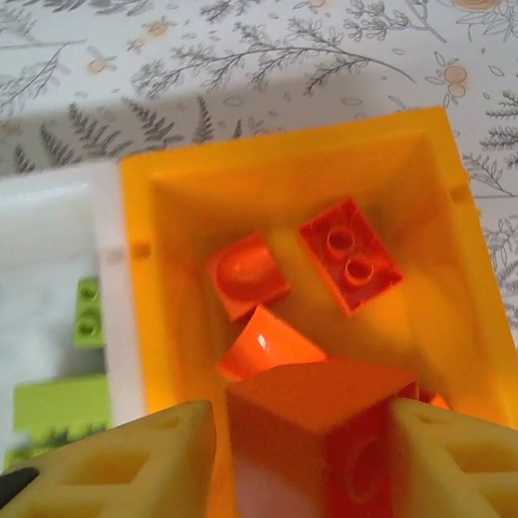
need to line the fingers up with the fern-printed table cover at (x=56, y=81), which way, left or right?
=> left
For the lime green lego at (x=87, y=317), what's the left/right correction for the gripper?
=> Estimate: 3.7 inches left.
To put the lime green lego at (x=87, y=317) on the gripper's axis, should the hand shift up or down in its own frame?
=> Go down.
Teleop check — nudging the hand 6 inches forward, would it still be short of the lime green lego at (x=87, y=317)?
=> Nope.
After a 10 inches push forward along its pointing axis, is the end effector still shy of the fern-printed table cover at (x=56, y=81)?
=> Nope.
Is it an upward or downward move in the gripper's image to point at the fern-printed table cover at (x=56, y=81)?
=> Nudge it up.
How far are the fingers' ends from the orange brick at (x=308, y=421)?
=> The orange brick at (x=308, y=421) is 0.7 inches away.
